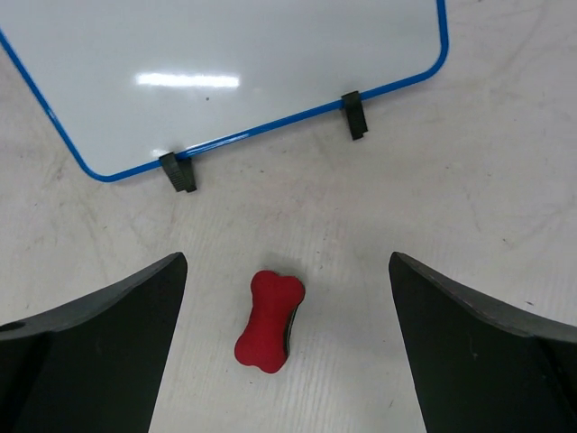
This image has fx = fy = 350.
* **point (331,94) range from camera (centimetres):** 26.6
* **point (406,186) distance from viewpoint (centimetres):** 27.3
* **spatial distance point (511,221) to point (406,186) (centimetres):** 7.9
